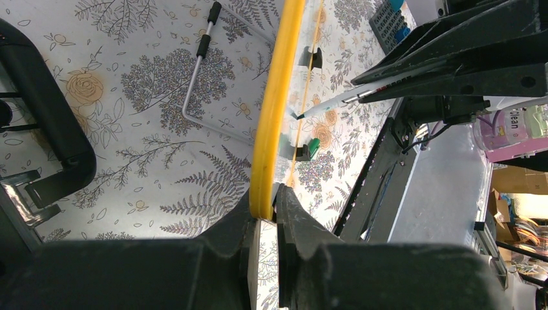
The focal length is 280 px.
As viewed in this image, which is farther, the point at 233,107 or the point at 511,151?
the point at 511,151

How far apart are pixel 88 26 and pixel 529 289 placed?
1.303 meters

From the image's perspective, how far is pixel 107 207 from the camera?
0.809ft

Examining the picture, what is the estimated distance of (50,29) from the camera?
23.2 cm

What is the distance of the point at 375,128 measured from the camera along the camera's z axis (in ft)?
1.751

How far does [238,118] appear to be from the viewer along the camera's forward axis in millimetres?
341

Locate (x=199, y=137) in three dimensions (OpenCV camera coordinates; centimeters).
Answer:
(-8.4, -2.3, 30.7)

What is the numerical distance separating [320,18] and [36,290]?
0.505 meters

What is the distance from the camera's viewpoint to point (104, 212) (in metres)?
0.245

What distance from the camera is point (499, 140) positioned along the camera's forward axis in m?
0.856

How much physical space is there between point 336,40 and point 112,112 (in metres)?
0.378

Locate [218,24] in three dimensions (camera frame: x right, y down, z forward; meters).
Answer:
(-0.068, -0.161, 0.334)

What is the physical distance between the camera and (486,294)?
0.099ft

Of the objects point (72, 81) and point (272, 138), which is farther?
point (72, 81)

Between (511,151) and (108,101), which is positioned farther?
(511,151)

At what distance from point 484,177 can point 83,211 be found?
1.118m

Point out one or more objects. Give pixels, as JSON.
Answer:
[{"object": "bent metal wire", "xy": [191, 84]}]

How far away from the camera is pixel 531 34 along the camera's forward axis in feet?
0.501
